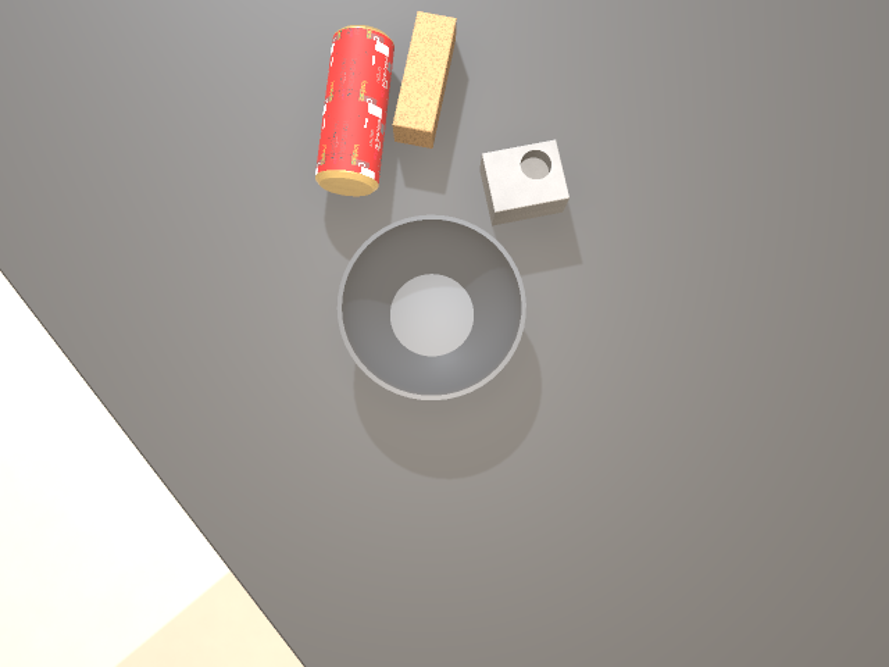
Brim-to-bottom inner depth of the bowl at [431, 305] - 4 cm
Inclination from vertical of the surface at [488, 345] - 48°
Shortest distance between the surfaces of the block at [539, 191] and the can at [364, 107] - 8 cm
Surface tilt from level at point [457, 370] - 41°
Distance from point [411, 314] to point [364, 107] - 17 cm
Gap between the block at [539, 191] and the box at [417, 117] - 5 cm
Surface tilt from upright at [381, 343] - 51°
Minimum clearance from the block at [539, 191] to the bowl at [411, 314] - 2 cm
